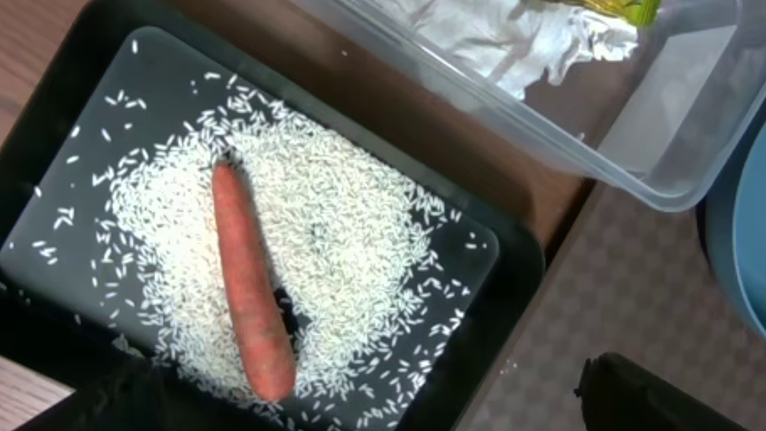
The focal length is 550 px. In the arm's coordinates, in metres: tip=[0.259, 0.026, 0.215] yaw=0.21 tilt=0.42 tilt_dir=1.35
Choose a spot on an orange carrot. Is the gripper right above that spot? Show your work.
Orange carrot: pixel (266, 351)
Spot straight below the gripper: (296, 220)
Gap right in the image ≈ -0.017 m
Gap up in the image ≈ -0.067 m
Image right, in the arm's axes = (cos(yaw), sin(yaw)) = (cos(0.21), sin(0.21)) = (0.978, 0.208)
Image up, in the arm's axes = (-sin(yaw), cos(yaw)) = (-0.208, 0.978)
Move = gap right * image right + gap up * image up = -0.017 * (0.978, 0.208) + (-0.067) * (-0.208, 0.978) = (-0.003, -0.069) m
Goal = tip + move = (0.259, 0.026) + (-0.003, -0.069) = (0.256, -0.043) m
Distance to move = sqrt((-0.003)^2 + (-0.069)^2) = 0.069 m
Lined up (within 0.02 m)? 0.069 >= 0.02, so no
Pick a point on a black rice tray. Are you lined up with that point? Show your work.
Black rice tray: pixel (37, 275)
Spot straight below the gripper: (296, 220)
Gap right in the image ≈ -0.141 m
Gap up in the image ≈ -0.028 m
Image right, in the arm's axes = (cos(yaw), sin(yaw)) = (cos(0.21), sin(0.21)) = (0.978, 0.208)
Image up, in the arm's axes = (-sin(yaw), cos(yaw)) = (-0.208, 0.978)
Move = gap right * image right + gap up * image up = -0.141 * (0.978, 0.208) + (-0.028) * (-0.208, 0.978) = (-0.132, -0.057) m
Goal = tip + move = (0.259, 0.026) + (-0.132, -0.057) = (0.127, -0.031) m
Distance to move = sqrt((-0.132)^2 + (-0.057)^2) = 0.144 m
Lined up (within 0.02 m)? 0.144 >= 0.02, so no
